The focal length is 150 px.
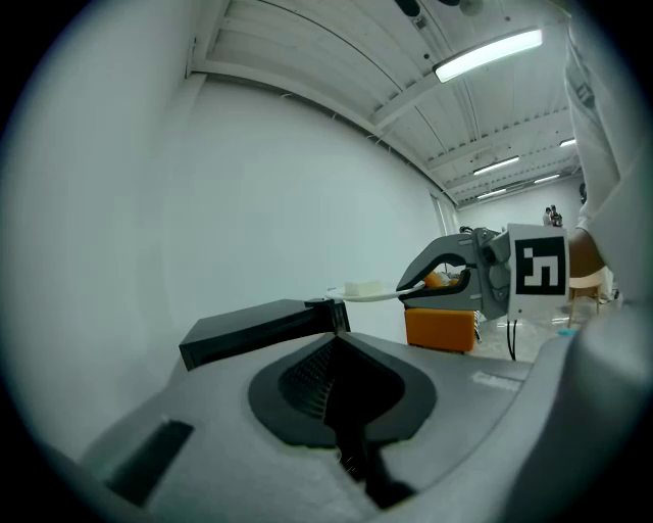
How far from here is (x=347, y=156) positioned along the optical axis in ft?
4.272

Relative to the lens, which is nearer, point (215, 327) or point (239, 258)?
point (215, 327)

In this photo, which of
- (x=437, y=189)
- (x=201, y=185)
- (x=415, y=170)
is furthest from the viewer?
(x=437, y=189)

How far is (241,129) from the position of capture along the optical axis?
732 mm

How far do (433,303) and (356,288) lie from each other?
0.103 m

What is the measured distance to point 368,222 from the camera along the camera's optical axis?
1.304m

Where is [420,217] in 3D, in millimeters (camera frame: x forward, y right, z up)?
(2149, 1438, 665)

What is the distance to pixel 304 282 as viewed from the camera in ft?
2.803

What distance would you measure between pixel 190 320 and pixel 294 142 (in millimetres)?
1259

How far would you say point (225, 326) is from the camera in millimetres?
338

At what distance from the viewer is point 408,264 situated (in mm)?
1652

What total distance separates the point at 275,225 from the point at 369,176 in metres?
1.190

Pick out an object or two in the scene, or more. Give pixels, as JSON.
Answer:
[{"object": "plate", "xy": [373, 293]}]

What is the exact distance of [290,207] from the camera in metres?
0.876

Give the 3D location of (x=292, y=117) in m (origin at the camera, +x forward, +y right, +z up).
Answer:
(0.993, -0.300, 1.176)

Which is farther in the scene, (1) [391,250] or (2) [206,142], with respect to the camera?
(1) [391,250]

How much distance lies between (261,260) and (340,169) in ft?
3.318

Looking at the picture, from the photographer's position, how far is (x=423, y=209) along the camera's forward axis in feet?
7.551
